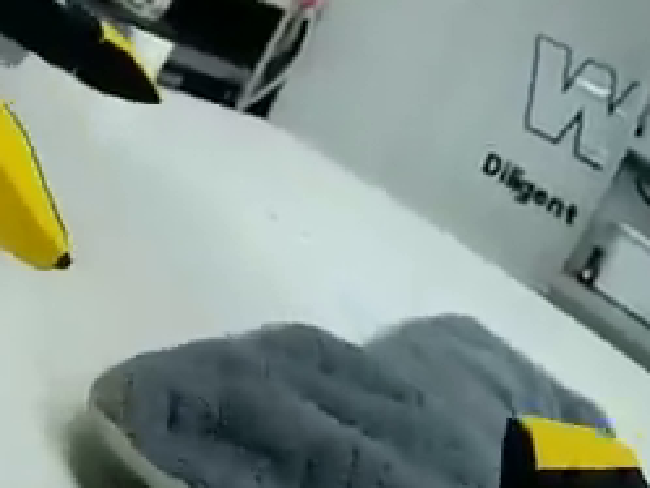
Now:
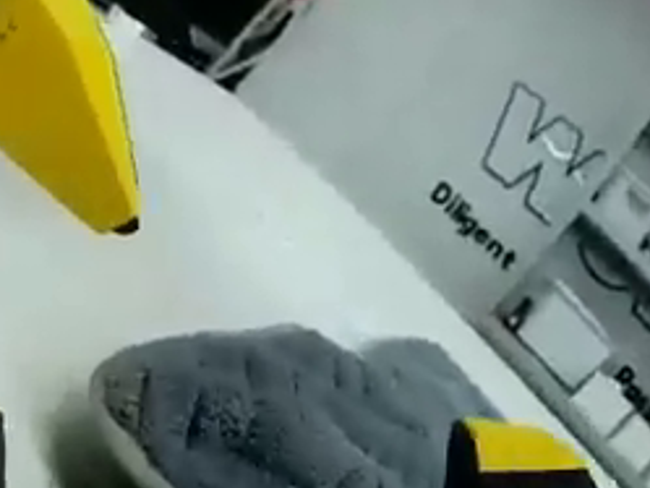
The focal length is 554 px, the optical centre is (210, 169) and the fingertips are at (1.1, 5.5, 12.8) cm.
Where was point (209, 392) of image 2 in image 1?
[182, 387]
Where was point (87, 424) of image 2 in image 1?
[87, 420]
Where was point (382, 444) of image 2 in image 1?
[368, 416]
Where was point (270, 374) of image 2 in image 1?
[242, 367]
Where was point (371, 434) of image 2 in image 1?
[355, 406]
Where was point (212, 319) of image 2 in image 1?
[216, 325]
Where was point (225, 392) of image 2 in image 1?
[199, 385]
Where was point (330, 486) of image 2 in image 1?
[299, 454]
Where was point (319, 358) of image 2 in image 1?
[305, 347]
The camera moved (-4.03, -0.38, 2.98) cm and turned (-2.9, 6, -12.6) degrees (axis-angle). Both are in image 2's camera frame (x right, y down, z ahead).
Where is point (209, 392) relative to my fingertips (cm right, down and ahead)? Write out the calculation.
Same point in image 1: (182, 387)
Lens distortion: small
Without the rotation = (182, 387) rotated by (2.9, -6, 12.6) degrees = (81, 341)
Disparity in x = 81 - 209 = -128 px
Pixels from centre = 81 - 210 = -129 px
Depth = (focal length × move right - pixels from centre × move ahead) / disparity = (554 × (-4.03) - (-129) × 2.98) / (-128) = (-2232.62 - (-384.42)) / (-128) = -1848.2 / (-128) = 14.4 cm
Right of the camera ≈ 0.0 cm
Down from the camera ≈ 6.2 cm
From the fingertips = (right, down, depth) - fingertips = (0.0, 6.2, 14.4) - (1.1, 5.5, 12.8) = (-1.1, 0.7, 1.6) cm
Would the fingertips close on that exact spot? no
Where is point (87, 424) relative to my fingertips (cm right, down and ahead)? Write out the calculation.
Same point in image 1: (87, 420)
Lens distortion: noticeable, but triangulation still works here
Without the rotation = (87, 420) rotated by (2.9, -6, 12.6) degrees = (-22, 356)
Disparity in x = -22 - 87 = -109 px
Pixels from centre = -22 - 210 = -232 px
Depth = (focal length × move right - pixels from centre × move ahead) / disparity = (554 × (-4.03) - (-232) × 2.98) / (-109) = (-2232.62 - (-691.36)) / (-109) = -1541.26 / (-109) = 14.1 cm
Right of the camera ≈ -3.4 cm
Down from the camera ≈ 7.1 cm
From the fingertips = (right, down, depth) - fingertips = (-3.4, 7.1, 14.1) - (1.1, 5.5, 12.8) = (-4.5, 1.6, 1.3) cm
Would the fingertips close on that exact spot? maybe
